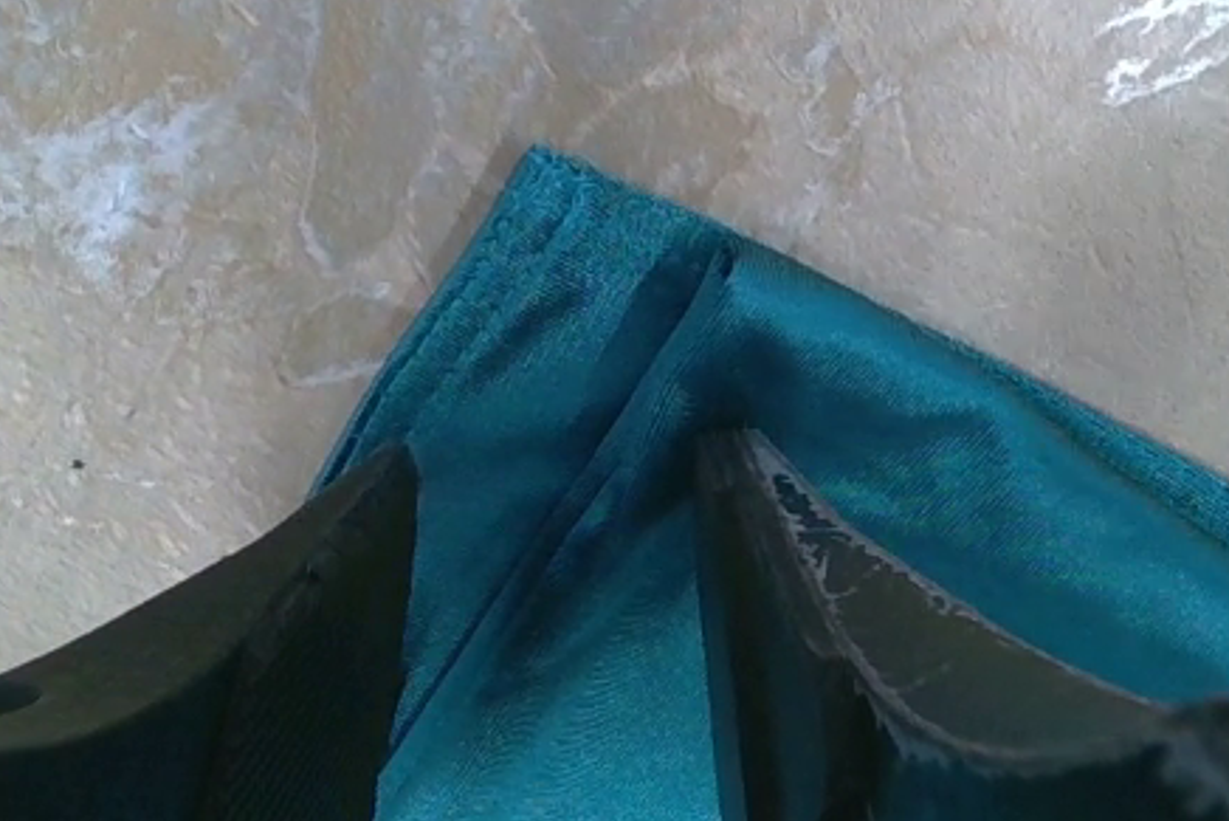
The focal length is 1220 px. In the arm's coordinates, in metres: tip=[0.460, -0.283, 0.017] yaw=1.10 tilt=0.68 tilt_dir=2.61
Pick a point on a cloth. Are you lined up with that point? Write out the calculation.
Cloth: pixel (621, 331)
Where the gripper would land if lowered vertically: (572, 448)
Offset right in the picture: about 0.006 m
Offset up in the picture: about 0.014 m
Picture right, in the arm's axes = (cos(yaw), sin(yaw)) = (cos(1.10), sin(1.10)) = (0.454, 0.891)
Picture up, in the arm's axes = (-sin(yaw), cos(yaw)) = (-0.891, 0.454)
Move = offset right * picture right + offset up * picture up = 0.006 * (0.454, 0.891) + 0.014 * (-0.891, 0.454) = (-0.010, 0.012) m
Goal = tip + move = (0.460, -0.283) + (-0.010, 0.012) = (0.450, -0.271) m
Distance to move = sqrt((-0.010)^2 + 0.012^2) = 0.016 m
Lined up (within 0.02 m)? 0.016 < 0.02, so yes
